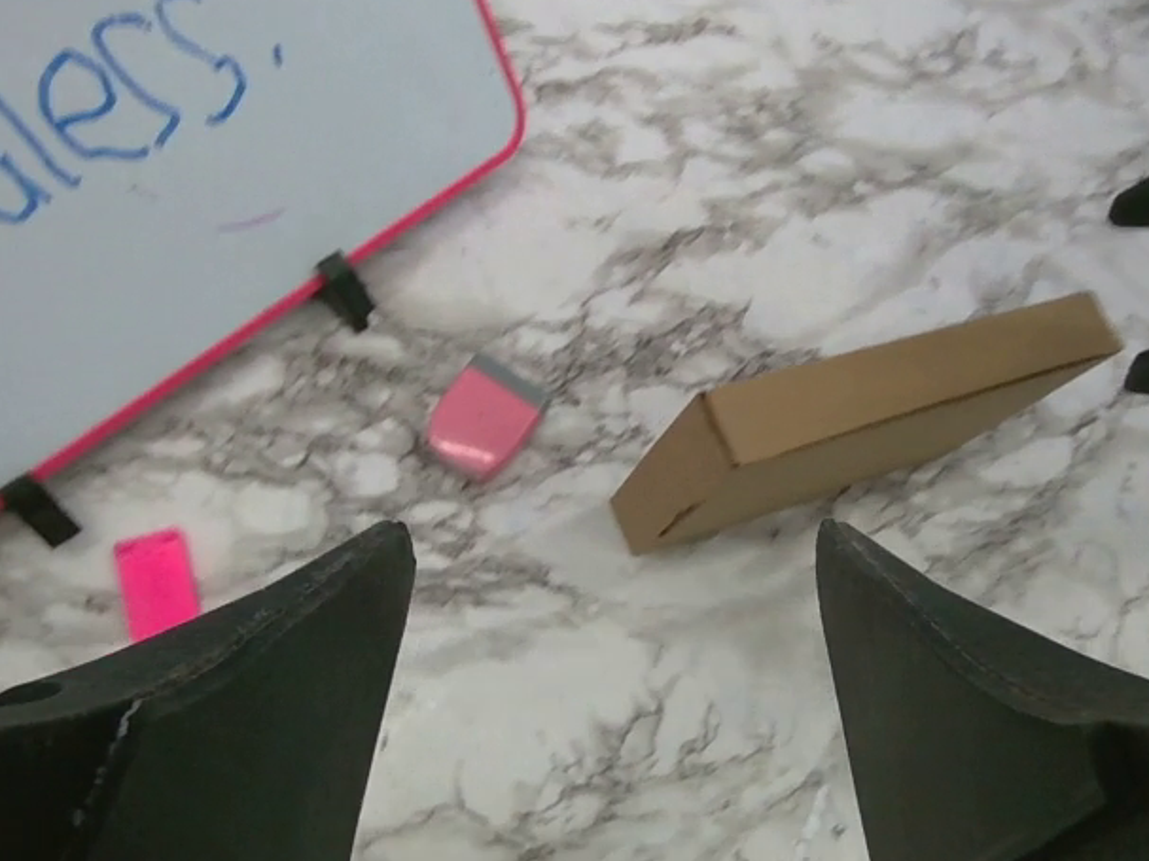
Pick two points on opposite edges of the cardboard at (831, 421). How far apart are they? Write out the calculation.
Real size: about 22.7 cm
Edge pixels: (616, 493), (1112, 328)
Size in the image = sqrt((1112 - 616)^2 + (493 - 328)^2) = 523 px
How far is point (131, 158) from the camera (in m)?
0.31
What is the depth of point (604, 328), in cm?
43.9
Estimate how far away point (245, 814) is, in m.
0.09
